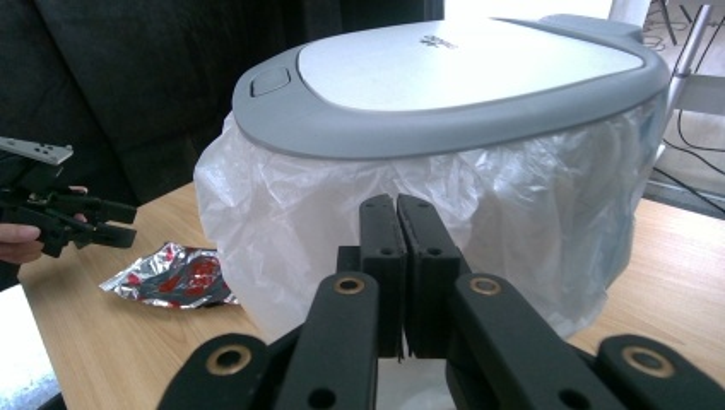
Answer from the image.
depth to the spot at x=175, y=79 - 124cm
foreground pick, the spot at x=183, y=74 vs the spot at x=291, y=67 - The spot at x=291, y=67
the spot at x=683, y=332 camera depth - 32cm
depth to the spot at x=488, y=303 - 7cm
